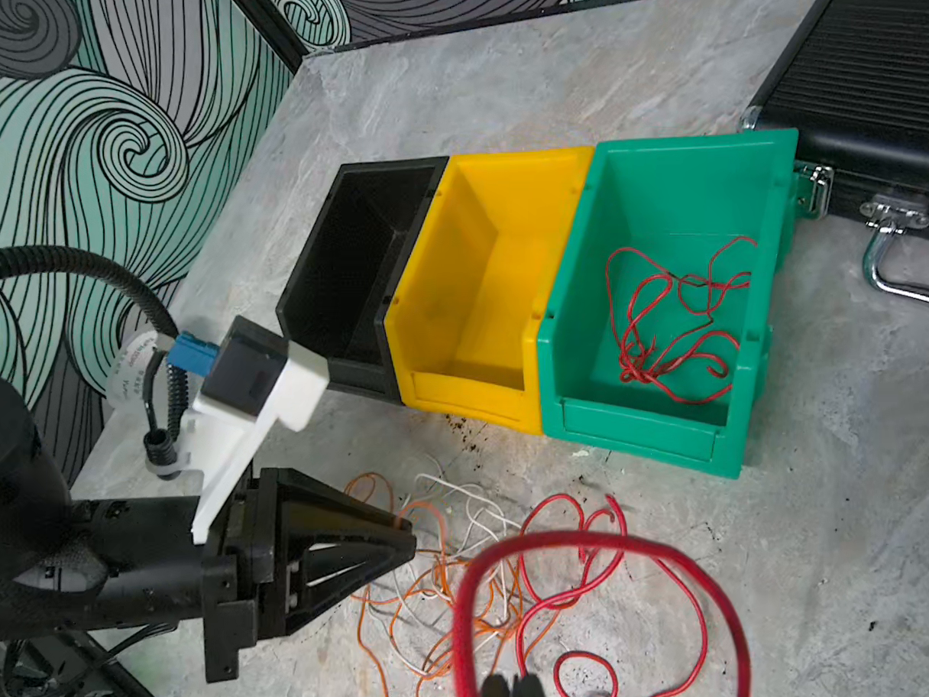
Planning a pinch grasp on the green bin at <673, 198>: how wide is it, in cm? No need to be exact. 12 centimetres
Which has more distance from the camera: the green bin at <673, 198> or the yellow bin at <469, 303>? The yellow bin
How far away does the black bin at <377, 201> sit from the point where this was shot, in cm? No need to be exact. 48 centimetres
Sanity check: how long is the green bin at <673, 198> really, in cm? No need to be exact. 18 centimetres
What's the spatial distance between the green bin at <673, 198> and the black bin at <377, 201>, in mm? 270 millimetres
